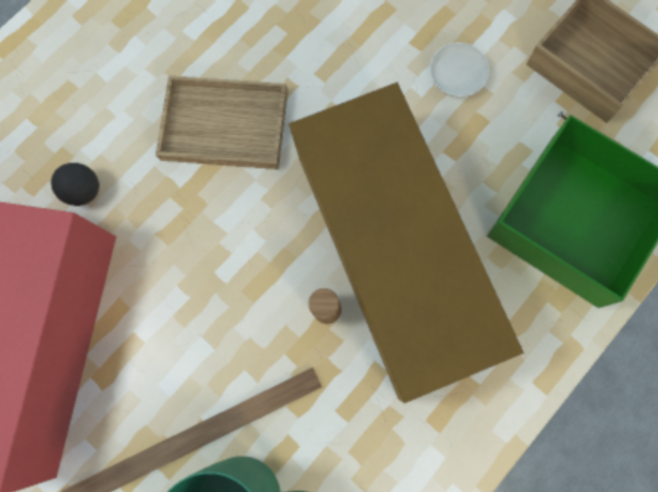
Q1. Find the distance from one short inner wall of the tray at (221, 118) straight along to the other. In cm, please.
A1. 10.6 cm

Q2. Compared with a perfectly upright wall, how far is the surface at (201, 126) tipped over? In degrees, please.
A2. 90°

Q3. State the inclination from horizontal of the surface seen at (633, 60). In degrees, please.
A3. 1°

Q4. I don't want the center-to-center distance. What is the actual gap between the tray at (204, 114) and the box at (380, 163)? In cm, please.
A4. 1.8 cm

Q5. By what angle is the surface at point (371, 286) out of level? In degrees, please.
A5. 0°

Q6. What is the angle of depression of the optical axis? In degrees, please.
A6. 76°

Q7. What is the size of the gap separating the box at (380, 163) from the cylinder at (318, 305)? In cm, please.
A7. 1.5 cm

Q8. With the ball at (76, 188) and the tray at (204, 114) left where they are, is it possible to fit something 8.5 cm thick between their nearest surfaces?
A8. no

